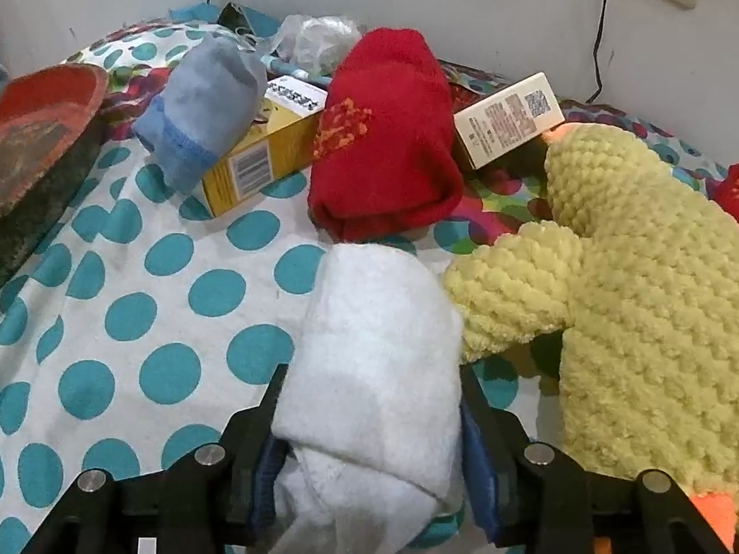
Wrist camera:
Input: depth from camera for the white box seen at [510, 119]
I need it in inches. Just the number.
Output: 7.3
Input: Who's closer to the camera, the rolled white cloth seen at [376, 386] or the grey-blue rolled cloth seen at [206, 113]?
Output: rolled white cloth
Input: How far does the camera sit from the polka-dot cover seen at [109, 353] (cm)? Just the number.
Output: 13.3
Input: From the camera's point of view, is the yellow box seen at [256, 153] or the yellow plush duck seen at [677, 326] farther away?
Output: yellow box
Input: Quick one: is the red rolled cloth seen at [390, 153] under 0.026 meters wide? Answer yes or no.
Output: no
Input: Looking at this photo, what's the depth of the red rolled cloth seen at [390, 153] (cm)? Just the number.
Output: 15.0
